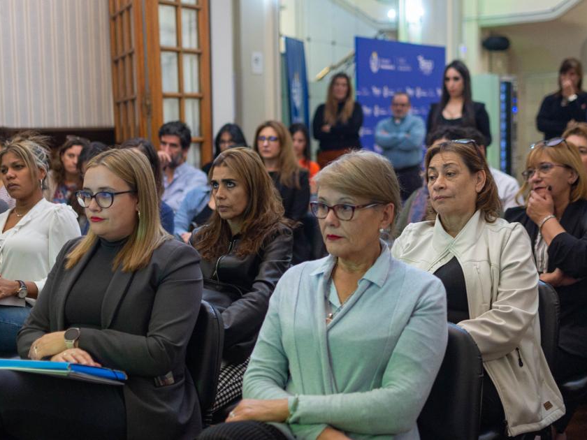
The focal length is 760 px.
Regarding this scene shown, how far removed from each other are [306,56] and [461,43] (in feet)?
10.2

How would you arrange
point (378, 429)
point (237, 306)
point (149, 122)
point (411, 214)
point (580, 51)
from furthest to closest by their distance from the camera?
point (580, 51)
point (149, 122)
point (411, 214)
point (237, 306)
point (378, 429)

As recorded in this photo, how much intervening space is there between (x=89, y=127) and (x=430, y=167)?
4.09 meters

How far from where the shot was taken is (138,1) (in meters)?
5.43

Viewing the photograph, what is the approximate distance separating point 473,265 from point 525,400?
397 mm

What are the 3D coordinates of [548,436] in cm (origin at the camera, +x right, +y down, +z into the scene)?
(75, 64, 225)

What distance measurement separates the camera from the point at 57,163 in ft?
14.7

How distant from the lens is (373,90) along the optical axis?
7.32 meters

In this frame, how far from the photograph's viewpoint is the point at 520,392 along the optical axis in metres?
2.06

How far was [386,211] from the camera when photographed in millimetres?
1767

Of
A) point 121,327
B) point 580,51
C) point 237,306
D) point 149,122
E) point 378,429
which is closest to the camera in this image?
point 378,429

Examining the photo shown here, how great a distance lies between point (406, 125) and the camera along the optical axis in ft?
19.8

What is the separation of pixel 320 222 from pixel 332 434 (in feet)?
1.58

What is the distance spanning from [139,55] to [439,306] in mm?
4332

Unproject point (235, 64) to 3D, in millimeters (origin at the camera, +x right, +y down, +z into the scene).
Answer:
(-488, -1301, 6391)

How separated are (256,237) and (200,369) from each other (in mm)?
790

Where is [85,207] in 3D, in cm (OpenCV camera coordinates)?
(-58, -4, 211)

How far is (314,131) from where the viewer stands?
6547mm

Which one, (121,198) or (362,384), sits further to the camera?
(121,198)

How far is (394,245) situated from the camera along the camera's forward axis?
2.46 metres

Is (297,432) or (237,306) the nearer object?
(297,432)

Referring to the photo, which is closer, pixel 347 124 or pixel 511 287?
pixel 511 287

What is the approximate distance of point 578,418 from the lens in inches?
125
